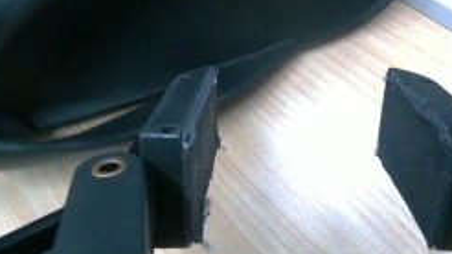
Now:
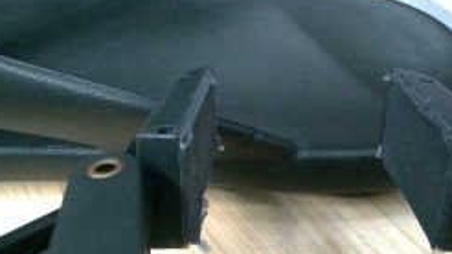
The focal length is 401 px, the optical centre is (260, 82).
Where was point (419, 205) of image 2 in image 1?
on the gripper
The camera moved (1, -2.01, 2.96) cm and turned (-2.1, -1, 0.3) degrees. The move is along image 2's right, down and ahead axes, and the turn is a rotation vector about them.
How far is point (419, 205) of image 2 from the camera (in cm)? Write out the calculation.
Same point in image 1: it moves with the camera, so can't triangulate
Depth by eye: about 8.3 cm
